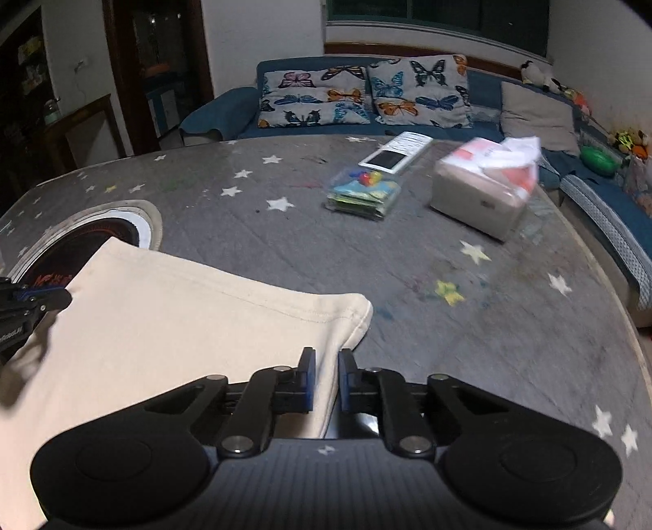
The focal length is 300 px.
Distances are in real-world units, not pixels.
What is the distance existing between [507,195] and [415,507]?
0.857 ft

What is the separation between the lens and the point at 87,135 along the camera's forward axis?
71.23 inches

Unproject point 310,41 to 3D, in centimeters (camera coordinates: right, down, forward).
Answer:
(-9.6, -152.9, 148.6)

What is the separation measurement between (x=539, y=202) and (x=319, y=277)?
30.2cm

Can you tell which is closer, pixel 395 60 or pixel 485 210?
pixel 485 210

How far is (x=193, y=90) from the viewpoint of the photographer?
286.7cm

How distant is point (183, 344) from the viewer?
0.596ft

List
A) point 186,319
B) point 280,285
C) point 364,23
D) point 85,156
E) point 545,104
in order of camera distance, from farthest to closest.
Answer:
point 85,156 → point 364,23 → point 545,104 → point 280,285 → point 186,319

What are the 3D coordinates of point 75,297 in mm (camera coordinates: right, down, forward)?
(-238, 15, 216)

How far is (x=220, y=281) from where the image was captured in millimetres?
221

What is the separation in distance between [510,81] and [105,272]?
7.401 feet

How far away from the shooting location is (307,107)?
145.0 cm

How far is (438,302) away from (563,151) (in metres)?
1.99

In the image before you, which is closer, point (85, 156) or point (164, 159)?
point (164, 159)

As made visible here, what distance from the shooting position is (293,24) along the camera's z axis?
1.39 meters

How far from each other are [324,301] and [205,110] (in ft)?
4.65

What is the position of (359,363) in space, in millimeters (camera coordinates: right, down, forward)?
(20, 47, 171)

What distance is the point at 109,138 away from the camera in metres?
1.88

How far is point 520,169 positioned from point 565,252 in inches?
3.85

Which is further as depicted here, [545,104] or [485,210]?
[545,104]

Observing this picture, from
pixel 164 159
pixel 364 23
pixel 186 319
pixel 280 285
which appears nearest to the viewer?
pixel 186 319

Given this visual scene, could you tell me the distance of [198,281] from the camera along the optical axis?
0.727 feet

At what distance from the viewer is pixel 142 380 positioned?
0.528 ft
